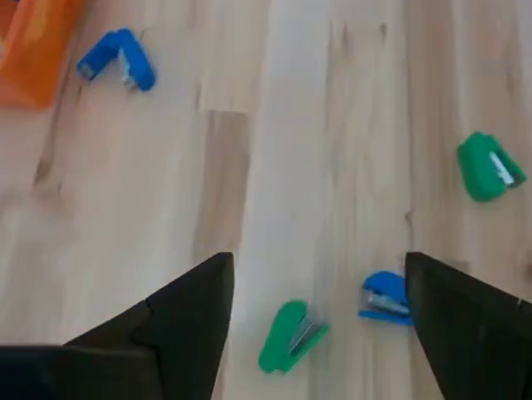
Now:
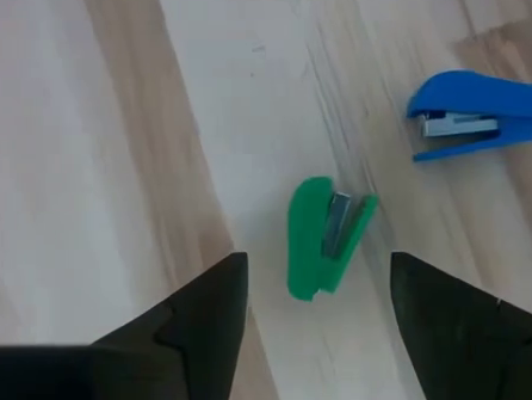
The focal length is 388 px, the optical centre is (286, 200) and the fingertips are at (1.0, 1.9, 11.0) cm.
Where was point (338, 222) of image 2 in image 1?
[301, 334]
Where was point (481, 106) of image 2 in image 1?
[402, 298]
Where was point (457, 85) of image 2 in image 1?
[392, 281]
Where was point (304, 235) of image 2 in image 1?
[279, 332]
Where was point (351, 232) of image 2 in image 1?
[306, 342]
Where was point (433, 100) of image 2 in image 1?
[377, 284]
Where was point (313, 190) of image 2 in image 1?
[295, 306]
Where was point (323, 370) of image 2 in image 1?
out of view
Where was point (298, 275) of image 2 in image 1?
[270, 354]
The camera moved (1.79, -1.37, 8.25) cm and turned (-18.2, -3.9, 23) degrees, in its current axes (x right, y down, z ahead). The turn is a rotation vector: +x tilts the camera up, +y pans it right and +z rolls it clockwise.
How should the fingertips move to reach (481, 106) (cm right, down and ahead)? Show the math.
Same point in image 1: (402, 298)
Lens distortion: small
Without the rotation = (402, 298) rotated by (18.2, 3.9, -23) degrees = (435, 118)
Parallax in x = 435 - 481 = -46 px
Pixels from centre = 435 - 286 = 149 px
Depth = (focal length * move right - pixels from centre * move ahead) / parallax = (388 * 1.79 - 149 * 8.25) / (-46) = (694.52 - 1229.25) / (-46) = -534.73 / (-46) = 11.6 cm
Right of the camera = (x - centre x) * depth / focal length = (481 - 286) * 11.6 / 388 = 5.8 cm
Down from the camera = (y - centre y) * depth / focal length = (106 - 200) * 11.6 / 388 = -2.8 cm
From the fingertips = (right, down, depth) - fingertips = (5.8, -2.8, 11.6) - (1.0, 1.9, 11.0) = (4.8, -4.7, 0.6) cm
Between the fingers? no
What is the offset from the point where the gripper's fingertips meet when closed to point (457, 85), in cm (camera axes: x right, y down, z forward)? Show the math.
Same point in image 1: (392, 281)
Lens distortion: small
Without the rotation = (392, 281) rotated by (18.2, 3.9, -23) degrees = (420, 106)
Parallax in x = 420 - 457 = -37 px
Pixels from centre = 420 - 286 = 134 px
Depth = (focal length * move right - pixels from centre * move ahead) / parallax = (388 * 1.79 - 134 * 8.25) / (-37) = (694.52 - 1105.5) / (-37) = -410.98 / (-37) = 11.1 cm
Right of the camera = (x - centre x) * depth / focal length = (457 - 286) * 11.1 / 388 = 4.9 cm
Down from the camera = (y - centre y) * depth / focal length = (85 - 200) * 11.1 / 388 = -3.3 cm
From the fingertips = (right, down, depth) - fingertips = (4.9, -3.3, 11.1) - (1.0, 1.9, 11.0) = (3.9, -5.2, 0.1) cm
Between the fingers? no
